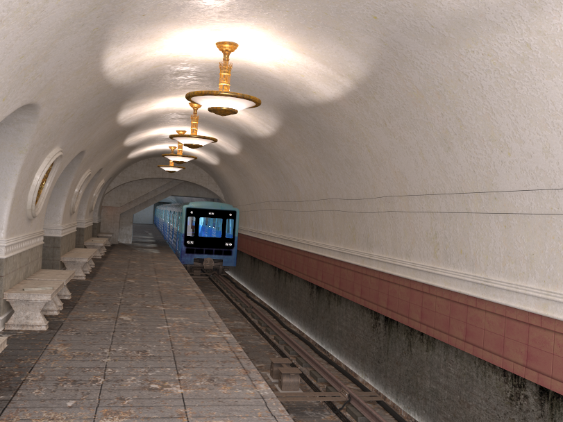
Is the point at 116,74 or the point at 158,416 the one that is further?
the point at 116,74

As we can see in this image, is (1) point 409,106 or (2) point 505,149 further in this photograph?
(1) point 409,106

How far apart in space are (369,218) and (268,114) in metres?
3.10

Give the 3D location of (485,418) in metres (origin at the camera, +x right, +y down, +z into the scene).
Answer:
(2.33, 2.37, 6.96)

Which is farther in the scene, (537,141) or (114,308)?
(114,308)

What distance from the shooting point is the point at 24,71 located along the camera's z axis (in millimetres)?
5768

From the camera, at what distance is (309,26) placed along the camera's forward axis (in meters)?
6.97

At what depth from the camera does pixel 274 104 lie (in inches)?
436

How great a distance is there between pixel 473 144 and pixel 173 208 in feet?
78.5

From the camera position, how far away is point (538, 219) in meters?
5.95

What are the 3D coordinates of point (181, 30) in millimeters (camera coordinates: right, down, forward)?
(-1197, -2166, 7418)

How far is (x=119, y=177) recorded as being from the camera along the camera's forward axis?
87.0 ft

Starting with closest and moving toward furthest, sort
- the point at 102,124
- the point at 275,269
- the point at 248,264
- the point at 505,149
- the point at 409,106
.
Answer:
the point at 505,149, the point at 409,106, the point at 102,124, the point at 275,269, the point at 248,264

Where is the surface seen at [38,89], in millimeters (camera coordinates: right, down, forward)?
(-2579, -1293, 6587)

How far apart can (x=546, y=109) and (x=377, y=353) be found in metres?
5.93

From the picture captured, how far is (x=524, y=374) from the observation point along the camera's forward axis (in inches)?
243

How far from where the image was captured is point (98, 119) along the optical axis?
36.2ft

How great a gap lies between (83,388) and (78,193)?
396 inches

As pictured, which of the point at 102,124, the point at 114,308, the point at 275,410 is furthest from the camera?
the point at 102,124

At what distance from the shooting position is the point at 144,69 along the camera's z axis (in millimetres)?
9033

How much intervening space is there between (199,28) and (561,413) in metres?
5.73

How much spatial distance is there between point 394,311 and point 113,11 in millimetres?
5904

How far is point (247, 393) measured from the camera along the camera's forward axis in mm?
6077
